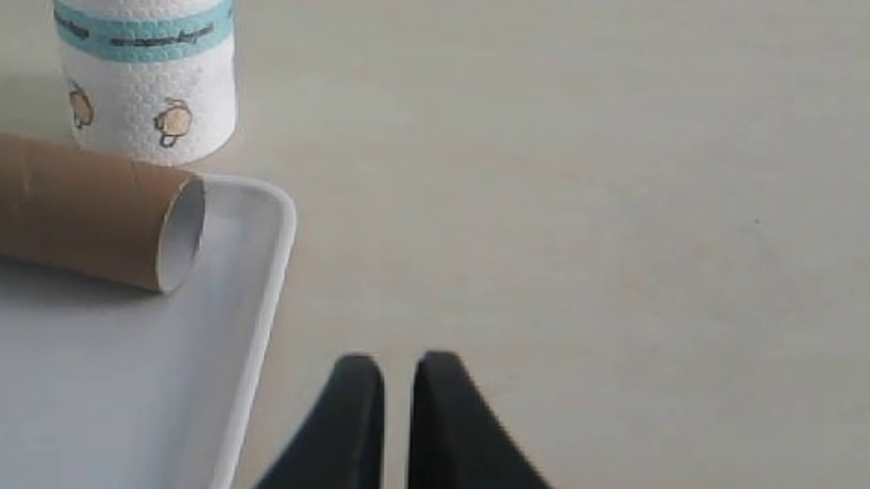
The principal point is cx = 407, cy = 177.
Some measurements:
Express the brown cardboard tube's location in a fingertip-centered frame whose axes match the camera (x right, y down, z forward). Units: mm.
-113, -15, 231
